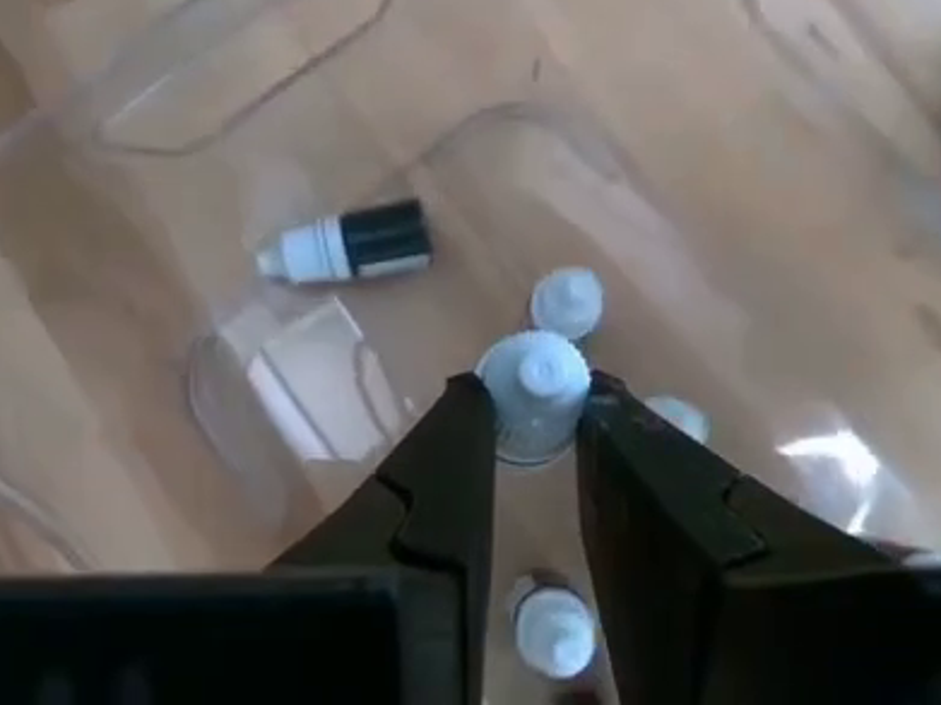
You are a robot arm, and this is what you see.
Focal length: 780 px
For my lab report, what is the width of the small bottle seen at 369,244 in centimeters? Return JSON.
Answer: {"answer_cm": 1.8}
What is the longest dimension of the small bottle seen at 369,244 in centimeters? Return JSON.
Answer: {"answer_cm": 4.8}
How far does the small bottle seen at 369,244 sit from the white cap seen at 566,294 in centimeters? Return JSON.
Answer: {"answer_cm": 5.9}
